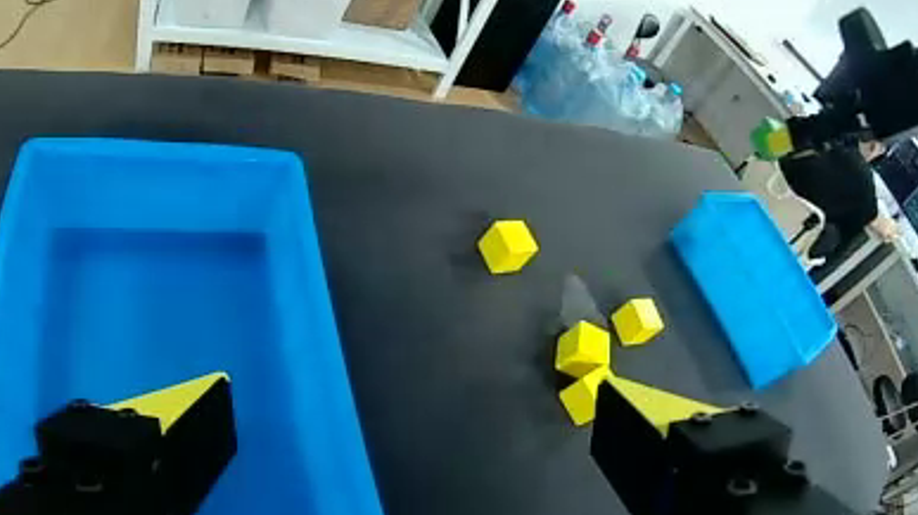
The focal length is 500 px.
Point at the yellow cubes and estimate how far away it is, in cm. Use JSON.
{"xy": [508, 243], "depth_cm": 38.3}
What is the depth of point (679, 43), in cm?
250.0
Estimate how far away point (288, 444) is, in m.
0.244
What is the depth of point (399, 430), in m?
0.278
